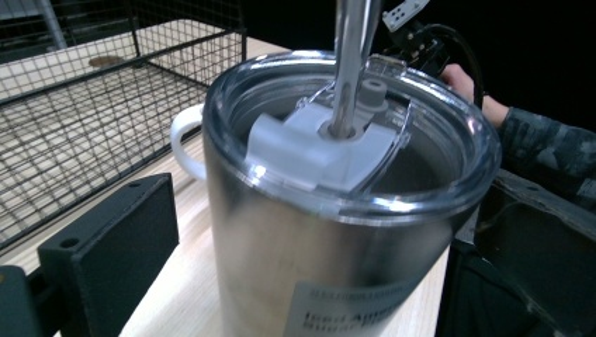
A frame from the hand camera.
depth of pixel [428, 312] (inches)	8.4
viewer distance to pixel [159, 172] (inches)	11.6
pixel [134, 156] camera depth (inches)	12.1
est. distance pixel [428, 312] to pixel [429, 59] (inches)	11.5
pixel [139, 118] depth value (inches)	14.2
